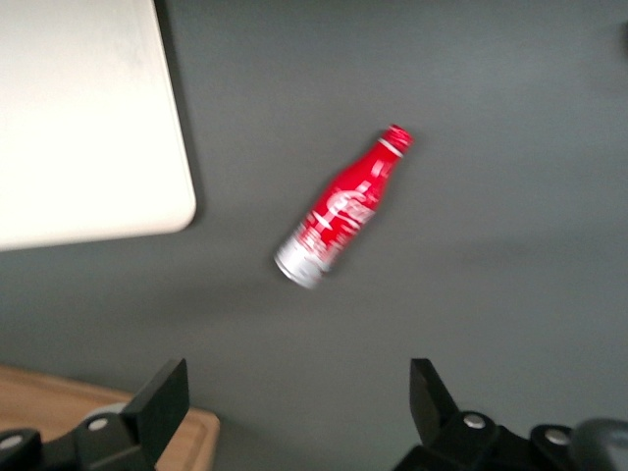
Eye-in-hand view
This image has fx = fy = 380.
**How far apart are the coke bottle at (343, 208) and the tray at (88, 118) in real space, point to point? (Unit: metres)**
About 0.285 m apart.

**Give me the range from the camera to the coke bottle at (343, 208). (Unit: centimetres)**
Looks like 37.2 cm.

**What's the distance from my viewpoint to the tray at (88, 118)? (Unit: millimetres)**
The depth is 395 mm.

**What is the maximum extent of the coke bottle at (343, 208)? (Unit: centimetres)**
I'd put the coke bottle at (343, 208) at 18.9 cm.

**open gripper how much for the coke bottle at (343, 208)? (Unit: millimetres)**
Somewhere near 54 mm.

